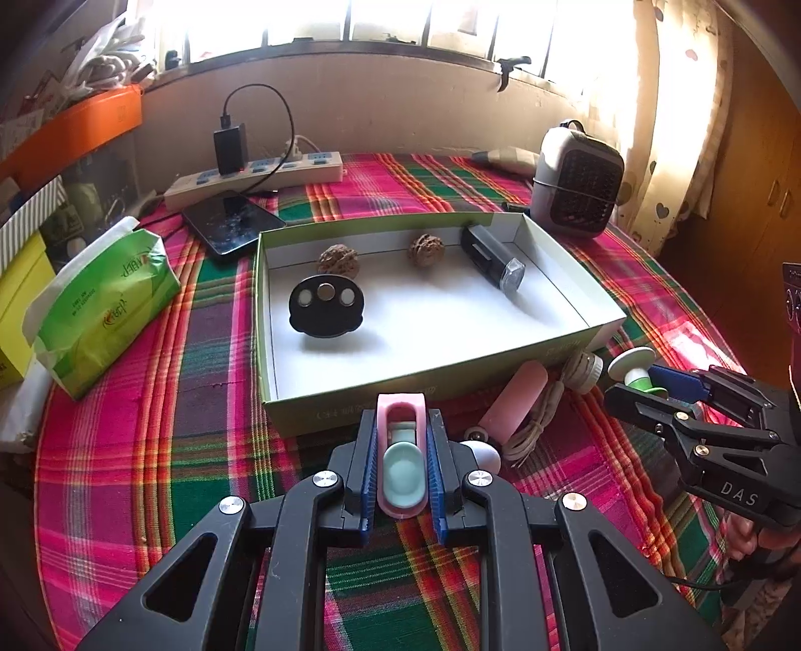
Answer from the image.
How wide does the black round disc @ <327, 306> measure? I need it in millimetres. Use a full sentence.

The real width of the black round disc @ <327, 306> is roughly 46 millimetres.

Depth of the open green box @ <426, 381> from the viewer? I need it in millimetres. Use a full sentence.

From the viewpoint of this photo, the open green box @ <426, 381> is 143 millimetres away.

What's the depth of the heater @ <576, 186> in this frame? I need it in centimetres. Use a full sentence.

The camera sees the heater @ <576, 186> at a depth of 28 centimetres.

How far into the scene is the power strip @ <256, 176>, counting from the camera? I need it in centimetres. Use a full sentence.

Looking through the camera, the power strip @ <256, 176> is about 32 centimetres away.

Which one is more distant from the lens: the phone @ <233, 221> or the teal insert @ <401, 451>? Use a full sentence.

Of the phone @ <233, 221> and the teal insert @ <401, 451>, the more remote from the camera is the phone.

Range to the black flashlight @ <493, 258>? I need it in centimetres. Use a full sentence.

The depth of the black flashlight @ <493, 258> is 23 centimetres.

